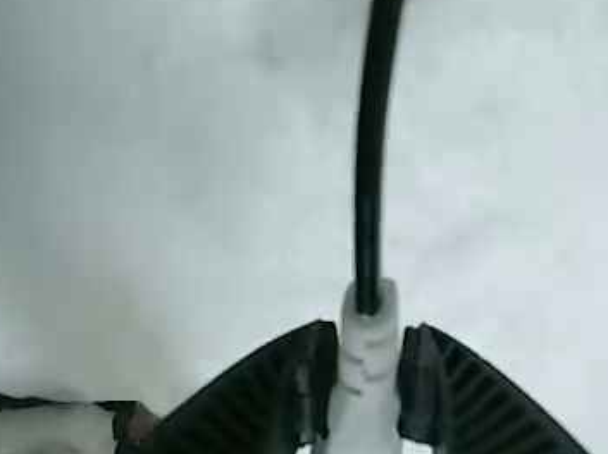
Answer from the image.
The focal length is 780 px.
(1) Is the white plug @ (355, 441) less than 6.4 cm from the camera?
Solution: No.
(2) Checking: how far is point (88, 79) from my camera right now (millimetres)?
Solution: Roughly 181 mm.
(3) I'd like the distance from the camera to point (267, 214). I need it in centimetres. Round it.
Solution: Roughly 19 cm.
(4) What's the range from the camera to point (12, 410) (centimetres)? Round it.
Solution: Roughly 25 cm.
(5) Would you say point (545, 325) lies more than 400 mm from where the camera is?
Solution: No.
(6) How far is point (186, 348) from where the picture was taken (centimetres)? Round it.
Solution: Roughly 22 cm.
